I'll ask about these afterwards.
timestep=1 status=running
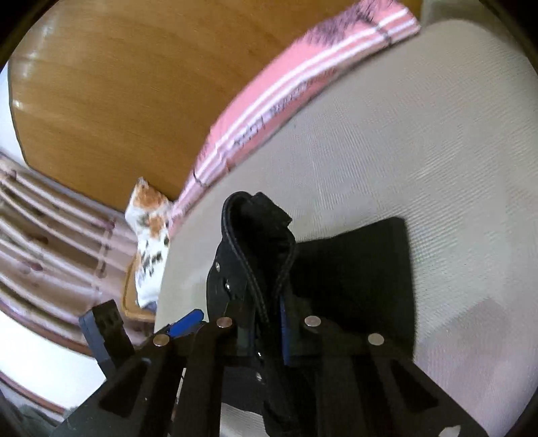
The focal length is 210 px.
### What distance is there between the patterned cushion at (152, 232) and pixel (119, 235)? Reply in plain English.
Measured point to point, the patterned cushion at (152, 232) and pixel (119, 235) are 0.342 meters apart.

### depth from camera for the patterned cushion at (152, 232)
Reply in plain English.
The distance between the lens and the patterned cushion at (152, 232) is 0.970 meters.

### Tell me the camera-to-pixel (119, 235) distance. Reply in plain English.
In camera coordinates, pixel (119, 235) has a depth of 1.073 meters.

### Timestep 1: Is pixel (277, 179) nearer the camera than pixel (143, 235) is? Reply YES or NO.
YES

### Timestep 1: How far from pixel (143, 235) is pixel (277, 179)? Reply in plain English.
The distance from pixel (277, 179) to pixel (143, 235) is 0.989 meters.

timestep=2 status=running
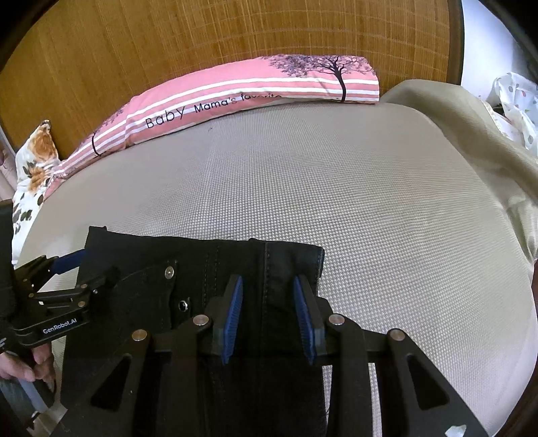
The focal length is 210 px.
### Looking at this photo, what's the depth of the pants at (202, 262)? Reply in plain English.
Relative to the camera, the pants at (202, 262) sits at a depth of 0.133 meters.

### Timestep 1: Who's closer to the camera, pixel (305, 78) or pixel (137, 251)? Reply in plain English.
Measured from the camera, the closer of pixel (305, 78) and pixel (137, 251) is pixel (305, 78).

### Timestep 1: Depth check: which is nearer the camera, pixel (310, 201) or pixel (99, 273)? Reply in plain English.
Checking pixel (310, 201) against pixel (99, 273), the one with less depth is pixel (310, 201).

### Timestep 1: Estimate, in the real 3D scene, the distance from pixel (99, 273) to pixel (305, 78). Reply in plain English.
Straight-line distance, pixel (99, 273) to pixel (305, 78): 1.378 meters.

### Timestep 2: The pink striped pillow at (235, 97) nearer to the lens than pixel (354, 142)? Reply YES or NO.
NO

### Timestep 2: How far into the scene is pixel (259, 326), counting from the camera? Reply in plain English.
Pixel (259, 326) is at a depth of 0.110 meters.

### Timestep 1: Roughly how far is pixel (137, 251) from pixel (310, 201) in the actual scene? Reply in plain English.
The real-world distance between pixel (137, 251) and pixel (310, 201) is approximately 1.138 meters.

